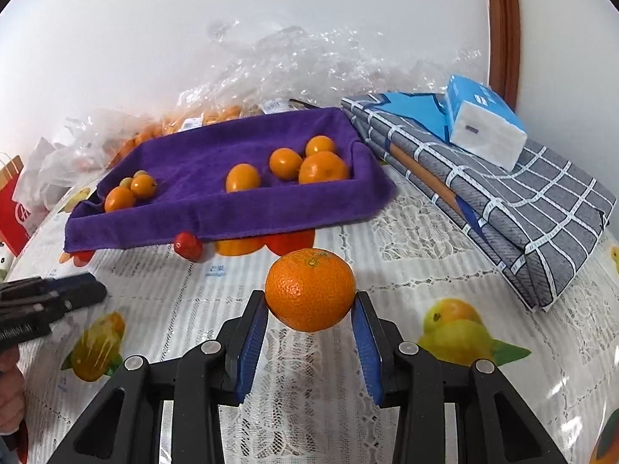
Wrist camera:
Prompt: After releasing the red fruit at (x=187, y=246), which way in the camera image should the wrist move to get to the mandarin at (x=310, y=288), right or left?
A: left B: right
Response: B

Prompt: If a vertical crop line were drawn between the red fruit at (x=187, y=246) and the mandarin at (x=310, y=288), which side, left or right, should you keep to retain the mandarin at (x=310, y=288)?
A: left B: right
Response: B

Prompt: If the gripper always grabs whichever remaining object is closest to the camera, would it grab the red fruit at (x=187, y=246) later than the mandarin at (x=310, y=288)?
A: no B: yes
Response: B

